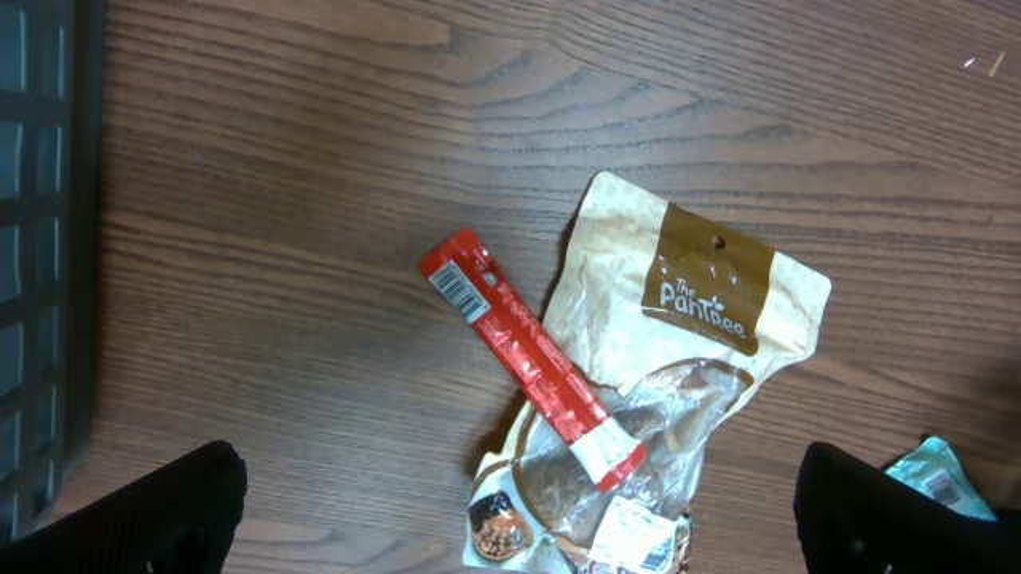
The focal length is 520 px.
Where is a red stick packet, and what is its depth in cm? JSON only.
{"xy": [527, 359], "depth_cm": 27.3}
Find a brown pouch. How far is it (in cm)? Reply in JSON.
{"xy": [702, 321], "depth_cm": 26.9}
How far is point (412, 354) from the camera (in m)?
0.285
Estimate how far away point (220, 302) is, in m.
0.267
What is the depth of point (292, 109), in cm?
24.9
